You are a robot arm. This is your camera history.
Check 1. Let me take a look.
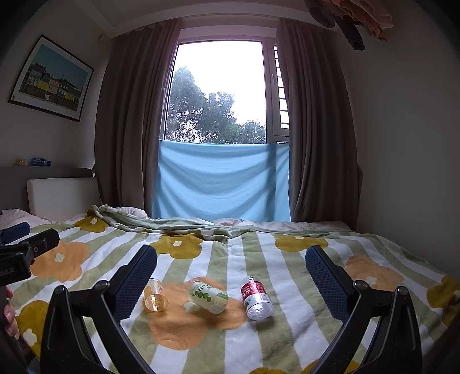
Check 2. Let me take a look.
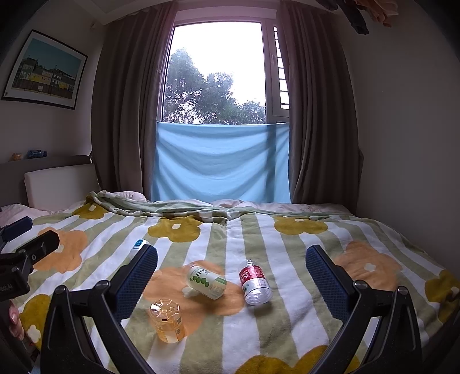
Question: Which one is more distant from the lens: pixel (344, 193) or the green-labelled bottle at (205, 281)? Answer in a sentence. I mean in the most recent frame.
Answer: Between pixel (344, 193) and the green-labelled bottle at (205, 281), the one lying at greater depth is pixel (344, 193).

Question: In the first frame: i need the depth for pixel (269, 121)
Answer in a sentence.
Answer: From the lens, pixel (269, 121) is about 1.33 metres away.

